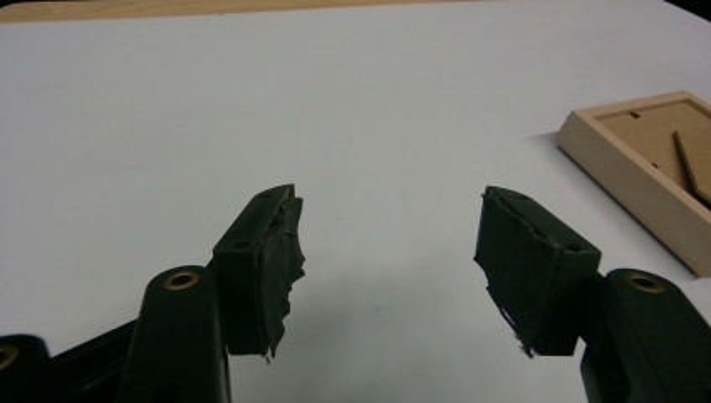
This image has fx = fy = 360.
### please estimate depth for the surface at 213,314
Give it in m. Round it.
0.06

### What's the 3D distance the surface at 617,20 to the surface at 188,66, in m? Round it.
0.50

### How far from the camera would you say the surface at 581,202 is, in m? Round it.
0.22

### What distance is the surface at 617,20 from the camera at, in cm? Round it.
45

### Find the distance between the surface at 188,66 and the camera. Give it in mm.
276

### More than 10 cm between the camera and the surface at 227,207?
yes

